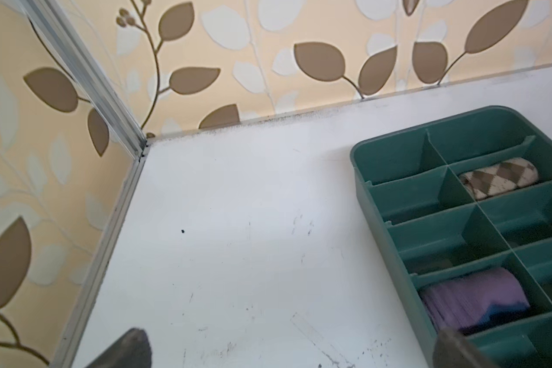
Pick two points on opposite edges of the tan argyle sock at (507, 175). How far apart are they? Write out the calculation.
Physical size ≈ 9.0 cm
Edges: (466, 188), (535, 167)
Size in pixels = √((535 − 466)² + (188 − 167)²) = 72 px
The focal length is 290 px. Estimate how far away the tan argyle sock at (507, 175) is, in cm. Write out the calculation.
Distance = focal length × physical size / size in pixels = 290 × 9.0 / 72 = 36.2 cm
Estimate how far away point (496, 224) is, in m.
0.381
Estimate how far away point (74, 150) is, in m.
0.504
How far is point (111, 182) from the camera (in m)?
0.582
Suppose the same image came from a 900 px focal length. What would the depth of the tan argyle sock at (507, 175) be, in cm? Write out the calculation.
Distance = focal length × physical size / size in pixels = 900 × 9.0 / 72 = 112.5 cm
